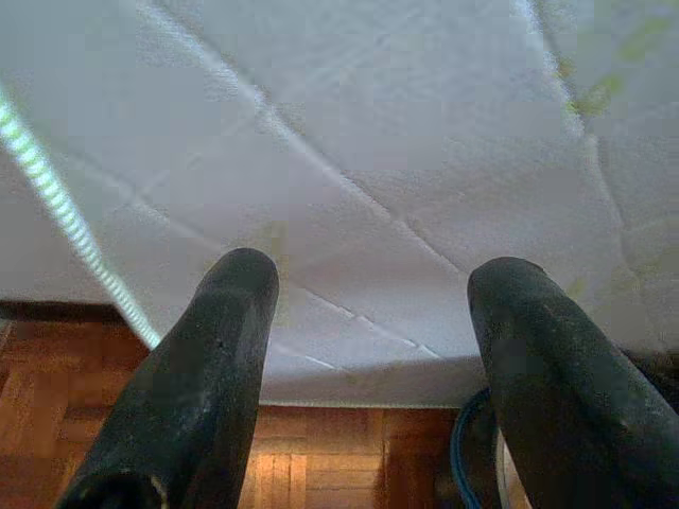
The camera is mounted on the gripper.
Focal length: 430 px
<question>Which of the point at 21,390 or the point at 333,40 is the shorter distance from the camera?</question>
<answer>Comparing the point at 21,390 and the point at 333,40, the smaller distance from the camera belongs to the point at 333,40.</answer>
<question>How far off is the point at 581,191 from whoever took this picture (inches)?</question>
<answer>In camera coordinates, the point at 581,191 has a depth of 9.0 inches.</answer>
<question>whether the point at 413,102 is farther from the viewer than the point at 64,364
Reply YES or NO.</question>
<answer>NO</answer>
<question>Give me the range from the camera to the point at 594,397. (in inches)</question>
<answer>The camera is separated from the point at 594,397 by 2.3 inches.</answer>
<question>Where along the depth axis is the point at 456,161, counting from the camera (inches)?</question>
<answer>The depth of the point at 456,161 is 8.2 inches.</answer>
